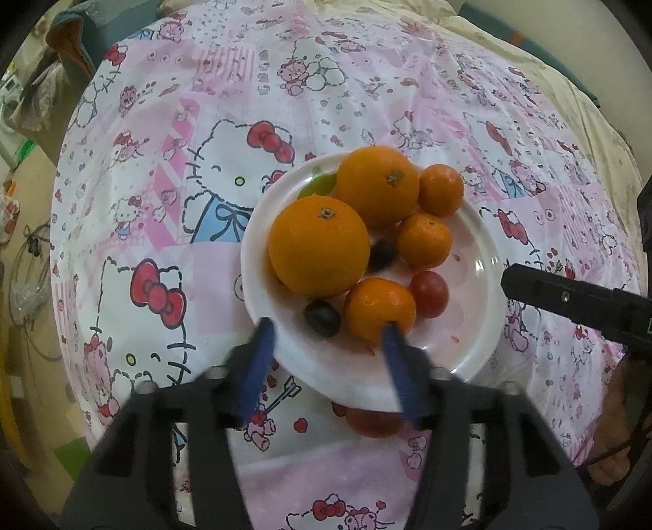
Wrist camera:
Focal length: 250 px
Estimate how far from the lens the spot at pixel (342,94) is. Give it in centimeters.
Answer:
The depth is 22.7 centimeters.
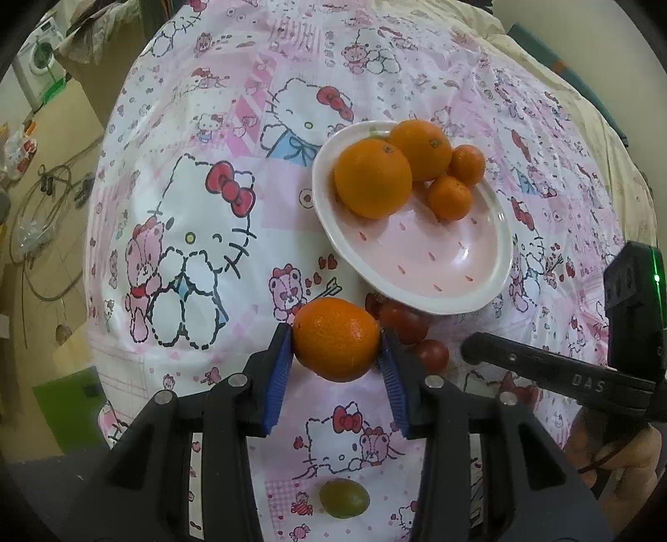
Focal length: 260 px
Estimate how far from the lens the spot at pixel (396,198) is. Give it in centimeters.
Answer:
The depth is 17.9 centimeters.
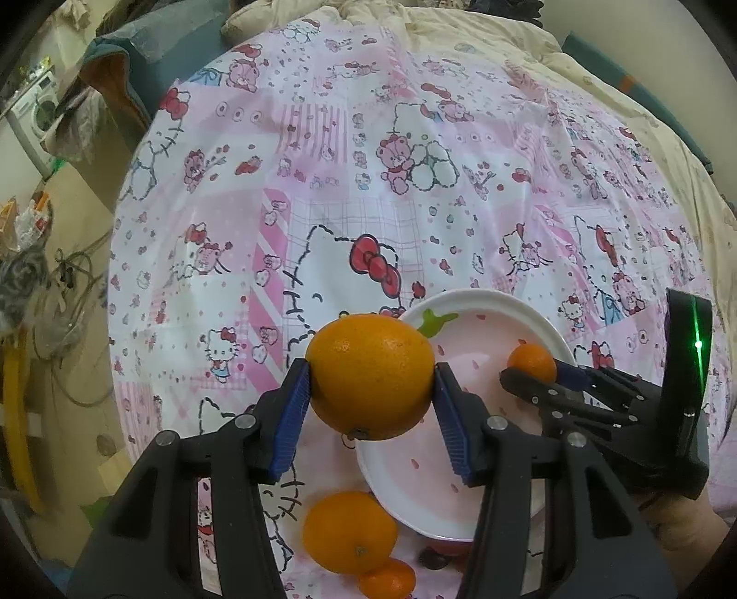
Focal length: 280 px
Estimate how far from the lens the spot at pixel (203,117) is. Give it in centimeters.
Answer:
The depth is 22.2 centimeters.
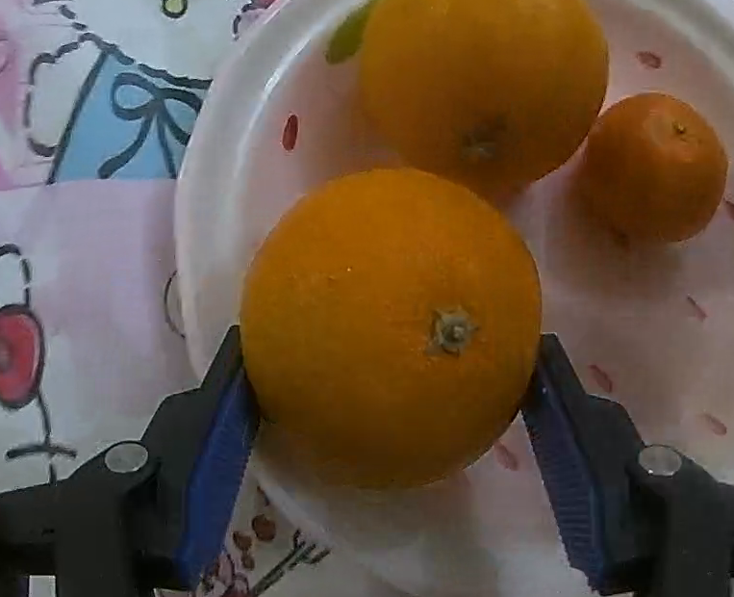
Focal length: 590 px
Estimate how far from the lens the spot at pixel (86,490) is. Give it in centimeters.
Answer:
The depth is 7.2 centimeters.
